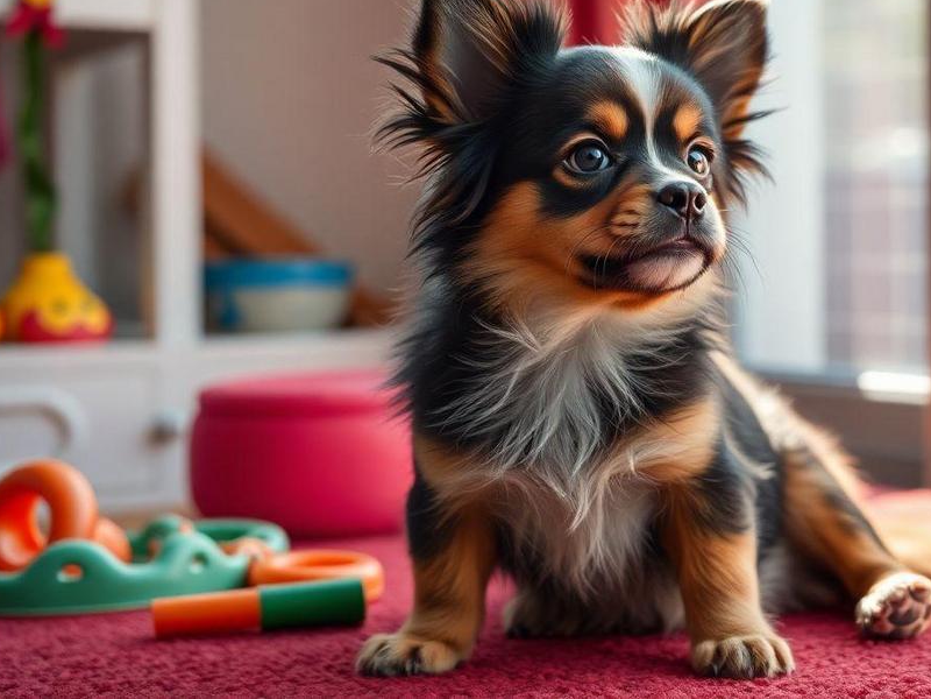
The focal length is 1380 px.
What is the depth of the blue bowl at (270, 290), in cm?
355.9
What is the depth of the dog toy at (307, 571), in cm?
201.6
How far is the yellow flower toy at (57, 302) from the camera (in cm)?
315.0
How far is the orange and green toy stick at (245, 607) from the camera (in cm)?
183.1
